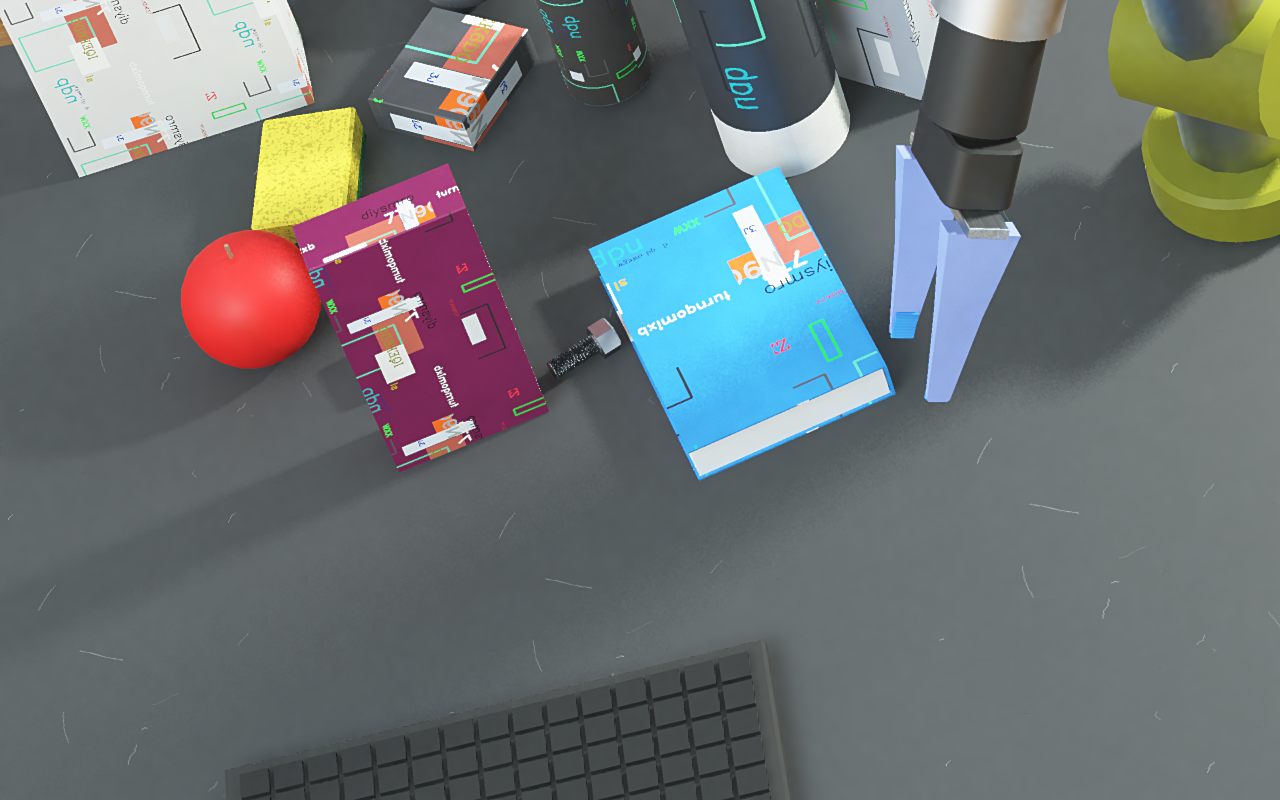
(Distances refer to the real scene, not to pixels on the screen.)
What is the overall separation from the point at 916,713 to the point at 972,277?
0.901 feet

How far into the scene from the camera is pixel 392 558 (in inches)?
106.25

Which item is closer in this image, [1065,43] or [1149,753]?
[1149,753]

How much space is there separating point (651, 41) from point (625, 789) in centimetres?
56.1

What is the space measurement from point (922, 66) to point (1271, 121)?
0.835ft

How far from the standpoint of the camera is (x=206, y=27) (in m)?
2.888

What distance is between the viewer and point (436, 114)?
2.878 m

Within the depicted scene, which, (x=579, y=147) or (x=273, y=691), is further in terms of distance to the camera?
(x=579, y=147)

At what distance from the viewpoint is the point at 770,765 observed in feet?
8.282

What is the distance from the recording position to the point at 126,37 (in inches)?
113.47

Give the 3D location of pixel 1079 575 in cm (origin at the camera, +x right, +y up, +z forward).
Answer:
(23.3, -9.3, 257.2)

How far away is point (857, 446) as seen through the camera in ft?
8.751

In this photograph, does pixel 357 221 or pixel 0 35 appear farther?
pixel 0 35

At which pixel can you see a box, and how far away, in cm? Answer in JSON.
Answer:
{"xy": [453, 78], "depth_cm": 289.4}

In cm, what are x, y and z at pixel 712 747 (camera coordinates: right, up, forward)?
(3.8, -18.2, 253.7)

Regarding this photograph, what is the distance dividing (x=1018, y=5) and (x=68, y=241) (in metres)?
0.807

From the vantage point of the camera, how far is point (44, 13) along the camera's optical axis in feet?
9.373

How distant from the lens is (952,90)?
2353 mm

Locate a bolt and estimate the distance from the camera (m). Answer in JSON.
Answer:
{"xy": [587, 348], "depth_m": 2.746}
